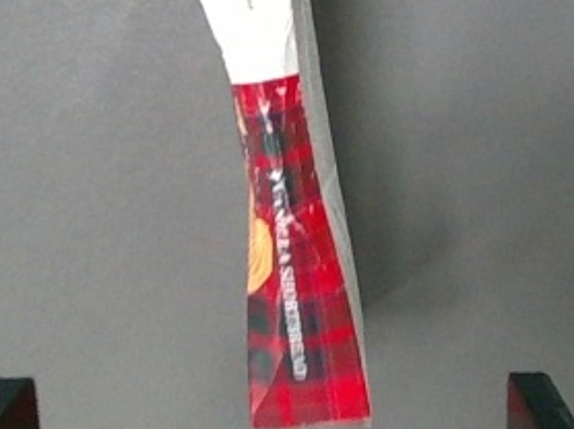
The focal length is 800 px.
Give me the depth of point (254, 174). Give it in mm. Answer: 246 millimetres.
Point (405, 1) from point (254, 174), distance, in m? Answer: 0.13 metres.
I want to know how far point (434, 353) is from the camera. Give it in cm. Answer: 38 centimetres.
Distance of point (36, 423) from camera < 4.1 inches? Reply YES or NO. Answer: NO.
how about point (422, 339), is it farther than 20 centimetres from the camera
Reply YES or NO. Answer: YES.
